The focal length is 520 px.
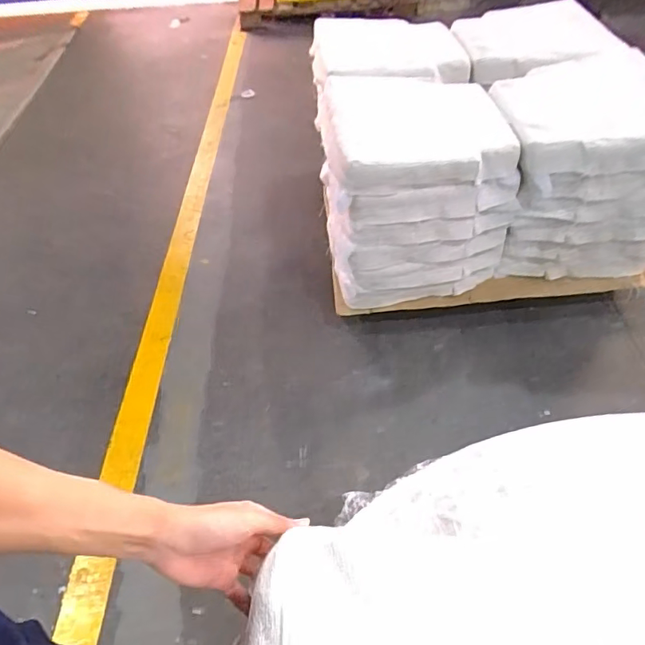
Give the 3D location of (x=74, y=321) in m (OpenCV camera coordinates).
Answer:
(-0.923, -0.004, 1.951)

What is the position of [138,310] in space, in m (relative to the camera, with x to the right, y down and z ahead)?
(-0.692, -0.044, 1.968)

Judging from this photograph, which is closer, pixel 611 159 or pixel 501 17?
pixel 611 159

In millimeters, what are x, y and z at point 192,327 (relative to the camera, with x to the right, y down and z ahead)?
(-468, 19, 1887)

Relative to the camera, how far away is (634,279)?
1.695m

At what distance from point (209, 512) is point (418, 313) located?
1.390 meters

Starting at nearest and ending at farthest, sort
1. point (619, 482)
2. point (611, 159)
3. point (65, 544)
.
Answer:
point (65, 544)
point (619, 482)
point (611, 159)

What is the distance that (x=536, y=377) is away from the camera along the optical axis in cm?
163.9

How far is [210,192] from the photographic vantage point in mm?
2339

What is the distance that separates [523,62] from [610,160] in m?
0.508

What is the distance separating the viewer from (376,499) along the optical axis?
0.636m

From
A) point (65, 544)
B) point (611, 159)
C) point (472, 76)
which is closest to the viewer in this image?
point (65, 544)

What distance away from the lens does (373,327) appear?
5.878ft

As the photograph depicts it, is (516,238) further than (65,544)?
Yes

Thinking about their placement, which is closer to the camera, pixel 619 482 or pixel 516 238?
pixel 619 482

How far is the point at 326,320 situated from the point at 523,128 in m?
0.832

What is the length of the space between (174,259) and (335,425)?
3.301ft

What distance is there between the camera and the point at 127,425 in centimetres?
166.4

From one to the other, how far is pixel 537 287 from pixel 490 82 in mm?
669

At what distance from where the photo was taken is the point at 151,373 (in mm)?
1771

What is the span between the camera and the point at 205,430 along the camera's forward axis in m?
1.592

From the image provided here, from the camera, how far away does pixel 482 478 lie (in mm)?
635

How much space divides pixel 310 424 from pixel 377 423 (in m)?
0.203
